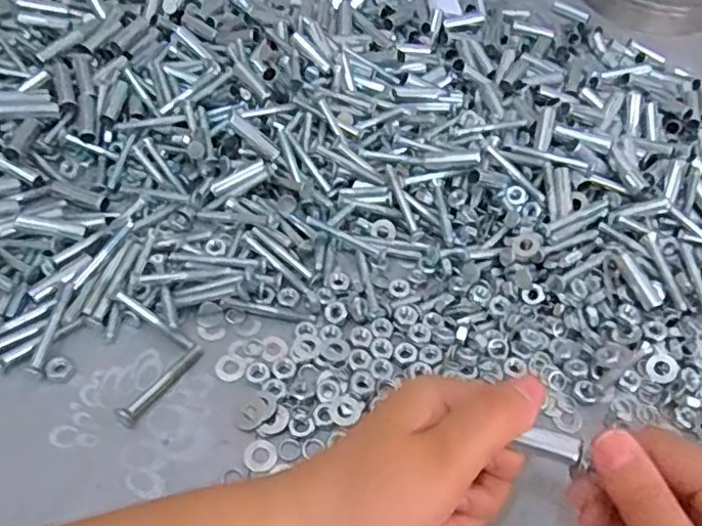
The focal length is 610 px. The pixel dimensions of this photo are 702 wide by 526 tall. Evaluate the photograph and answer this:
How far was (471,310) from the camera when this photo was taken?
0.37 metres

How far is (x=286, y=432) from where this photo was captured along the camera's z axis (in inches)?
12.41

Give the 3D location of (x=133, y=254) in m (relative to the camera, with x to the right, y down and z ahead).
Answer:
(-0.130, -0.005, 0.367)

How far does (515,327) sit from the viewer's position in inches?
14.18

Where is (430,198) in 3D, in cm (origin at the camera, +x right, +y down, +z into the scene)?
(5.4, -4.5, 42.1)

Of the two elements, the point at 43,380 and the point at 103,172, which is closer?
the point at 43,380

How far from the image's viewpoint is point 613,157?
427 mm

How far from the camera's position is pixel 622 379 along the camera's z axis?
13.92 inches

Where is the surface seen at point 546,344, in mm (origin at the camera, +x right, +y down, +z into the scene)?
(114, 47, 359)

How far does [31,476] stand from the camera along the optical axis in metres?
0.29

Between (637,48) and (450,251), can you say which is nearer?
(450,251)

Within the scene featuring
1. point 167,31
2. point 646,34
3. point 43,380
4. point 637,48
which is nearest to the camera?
point 43,380

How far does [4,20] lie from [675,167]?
0.52 meters

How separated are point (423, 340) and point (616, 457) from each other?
141 millimetres

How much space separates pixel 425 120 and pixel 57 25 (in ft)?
1.02

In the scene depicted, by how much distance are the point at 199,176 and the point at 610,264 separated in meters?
0.28

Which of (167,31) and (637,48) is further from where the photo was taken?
(637,48)

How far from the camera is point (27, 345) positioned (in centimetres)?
33.0

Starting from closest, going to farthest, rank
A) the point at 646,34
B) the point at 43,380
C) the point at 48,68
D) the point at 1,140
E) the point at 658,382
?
the point at 43,380
the point at 658,382
the point at 1,140
the point at 48,68
the point at 646,34

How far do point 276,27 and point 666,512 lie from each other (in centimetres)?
42.9

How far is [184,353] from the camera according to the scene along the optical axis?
33.9 centimetres

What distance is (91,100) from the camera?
44.2cm

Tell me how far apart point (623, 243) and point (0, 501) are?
38.0cm
